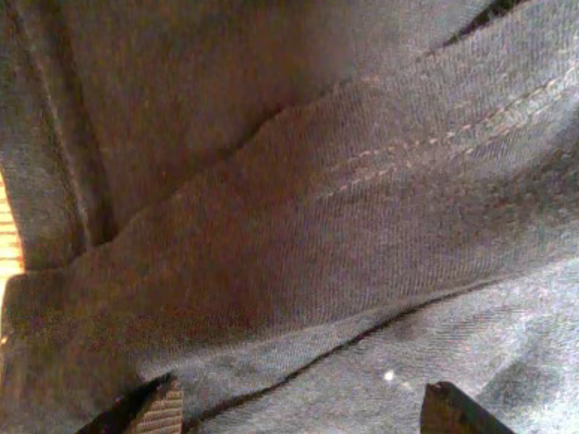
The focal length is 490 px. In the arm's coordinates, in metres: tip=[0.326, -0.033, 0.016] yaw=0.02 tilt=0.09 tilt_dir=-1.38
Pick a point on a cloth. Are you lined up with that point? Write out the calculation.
Cloth: at (371, 189)
Going straight down, the gripper lands at: (300, 325)
Gap right in the image ≈ 0.014 m
Gap up in the image ≈ 0.036 m
Image right, in the arm's axes = (cos(yaw), sin(yaw)) = (cos(0.02), sin(0.02)) = (1.000, 0.020)
Image up, in the arm's axes = (-sin(yaw), cos(yaw)) = (-0.020, 1.000)
Move = gap right × image right + gap up × image up = 0.014 × (1.000, 0.020) + 0.036 × (-0.020, 1.000) = (0.013, 0.036) m
Goal = tip + move = (0.326, -0.033) + (0.013, 0.036) = (0.339, 0.003) m
Length of the move = √(0.013² + 0.036²) = 0.038 m
Lined up (within 0.02 m)? 0.038 ≥ 0.02, so no
